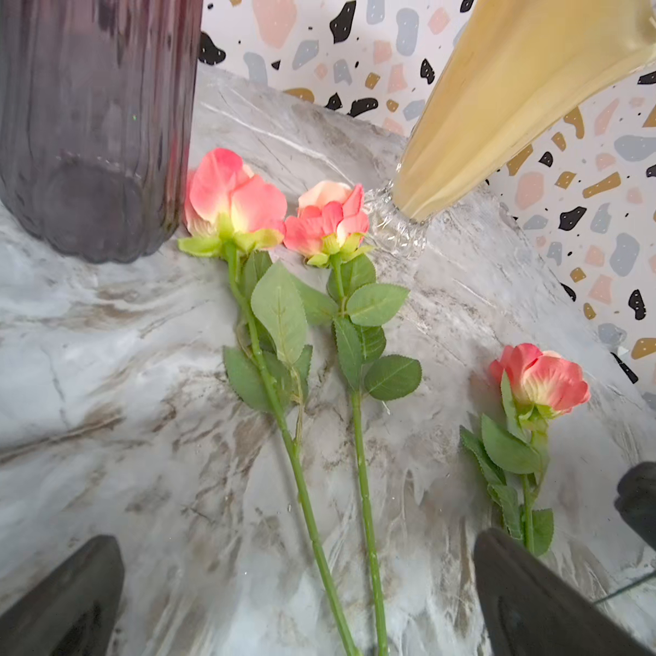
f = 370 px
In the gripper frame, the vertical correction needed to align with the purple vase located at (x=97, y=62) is 4.5 inches up.
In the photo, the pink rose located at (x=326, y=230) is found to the right of the gripper.
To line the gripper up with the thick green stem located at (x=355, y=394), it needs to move 1.6 inches to the right.
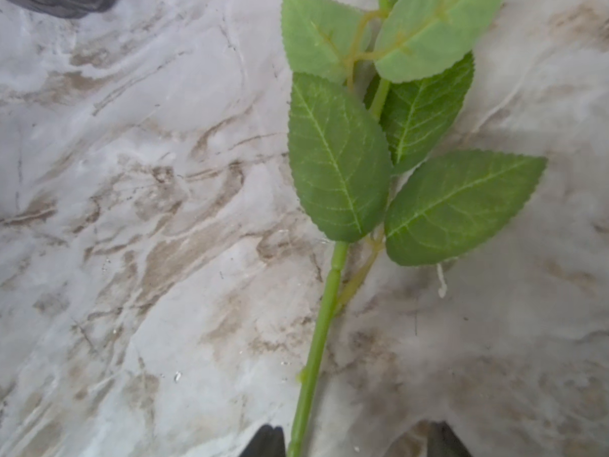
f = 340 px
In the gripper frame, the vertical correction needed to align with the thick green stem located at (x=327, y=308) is 0.6 inches up.
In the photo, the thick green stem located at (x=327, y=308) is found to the left of the gripper.
